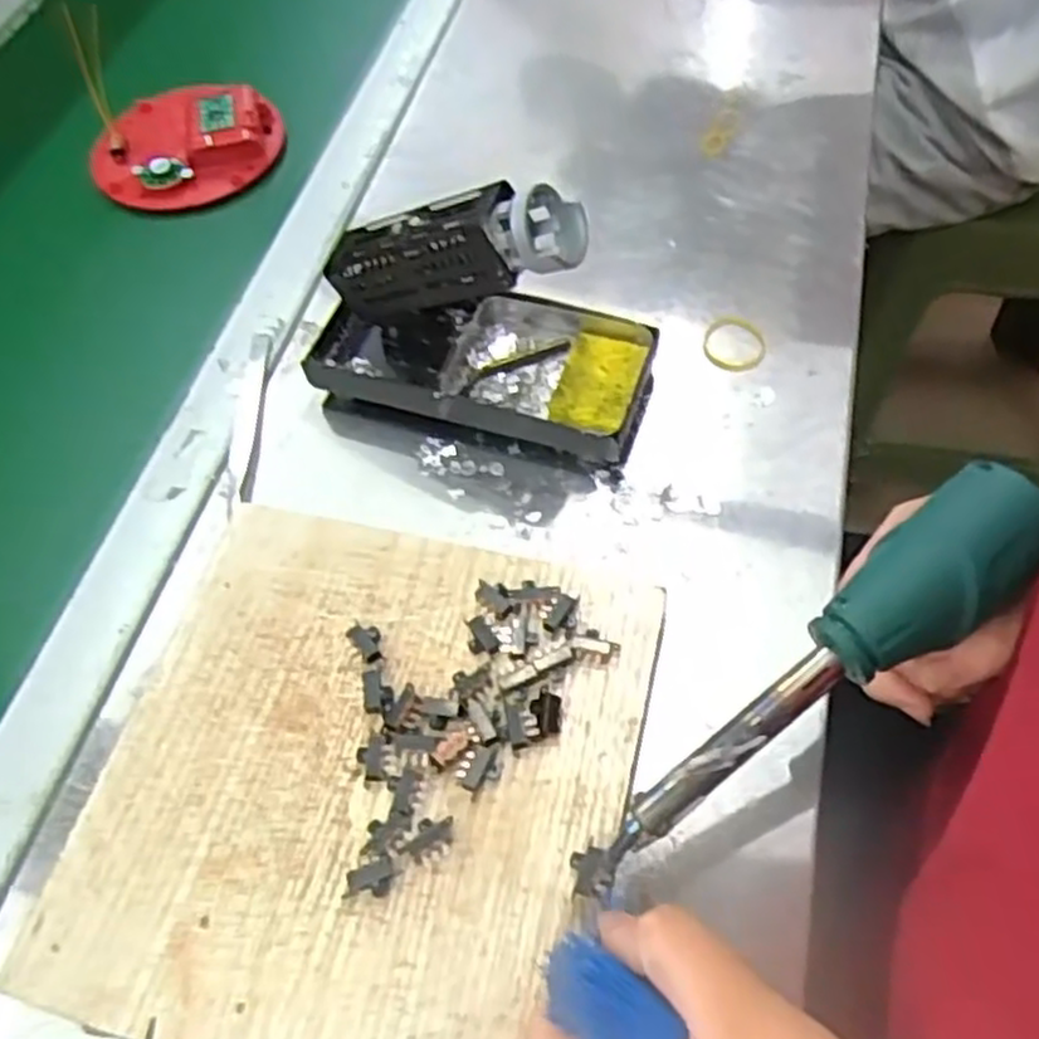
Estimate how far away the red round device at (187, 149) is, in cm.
56.8
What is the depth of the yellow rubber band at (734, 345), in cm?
46.5
